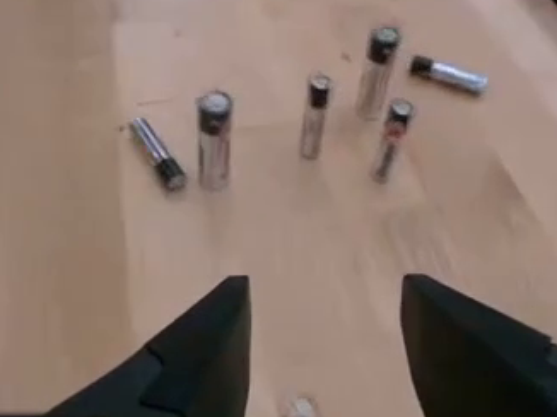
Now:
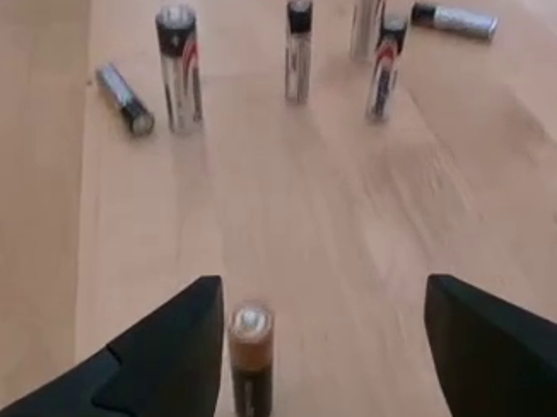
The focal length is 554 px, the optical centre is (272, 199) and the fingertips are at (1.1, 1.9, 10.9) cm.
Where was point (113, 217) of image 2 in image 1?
[158, 273]
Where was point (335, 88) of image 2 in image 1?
[343, 142]
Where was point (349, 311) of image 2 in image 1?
[358, 367]
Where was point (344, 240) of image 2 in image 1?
[353, 298]
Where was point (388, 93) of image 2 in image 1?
[392, 161]
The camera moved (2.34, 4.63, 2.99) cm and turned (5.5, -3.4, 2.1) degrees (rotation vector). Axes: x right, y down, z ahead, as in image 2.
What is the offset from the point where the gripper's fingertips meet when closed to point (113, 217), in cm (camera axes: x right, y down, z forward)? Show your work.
Match in image 1: (158, 273)
Lens distortion: small
Corrected for the turn = (158, 273) rotated by (-5.5, 3.4, -2.1) degrees = (194, 331)
Disparity in y = 331 - 217 = 114 px
Pixels from centre = 331 - 199 = 132 px
Depth = (focal length * move down - pixels from centre * move ahead) / disparity = (554 * 4.63 - 132 * 2.99) / 114 = (2565.02 - 394.68) / 114 = 2170.34 / 114 = 19.0 cm
Right of the camera = (x - centre x) * depth / focal length = (113 - 272) * 19.0 / 554 = -5.5 cm
Down from the camera = (y - centre y) * depth / focal length = (217 - 199) * 19.0 / 554 = 0.6 cm
Offset = (right, down, depth) - fingertips = (-5.5, 0.6, 19.0) - (1.1, 1.9, 10.9) = (-6.6, -1.3, 8.1) cm
Between the fingers? no
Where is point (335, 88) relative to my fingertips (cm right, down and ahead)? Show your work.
Match in image 1: (343, 142)
Lens distortion: small
Corrected for the turn = (343, 142) rotated by (-5.5, 3.4, -2.1) degrees = (375, 192)
Disparity in y = 192 - 88 = 104 px
Pixels from centre = 192 - 199 = -7 px
Depth = (focal length * move down - pixels from centre * move ahead) / disparity = (554 * 4.63 - (-7) * 2.99) / 104 = (2565.02 - (-20.93)) / 104 = 2585.95 / 104 = 24.9 cm
Right of the camera = (x - centre x) * depth / focal length = (335 - 272) * 24.9 / 554 = 2.8 cm
Down from the camera = (y - centre y) * depth / focal length = (88 - 199) * 24.9 / 554 = -5.0 cm
Offset = (right, down, depth) - fingertips = (2.8, -5.0, 24.9) - (1.1, 1.9, 10.9) = (1.7, -6.9, 14.0) cm
Between the fingers? no
